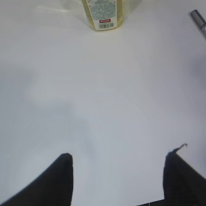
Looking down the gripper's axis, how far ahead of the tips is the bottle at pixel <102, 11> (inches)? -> 10.7
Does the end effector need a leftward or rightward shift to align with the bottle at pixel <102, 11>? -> left
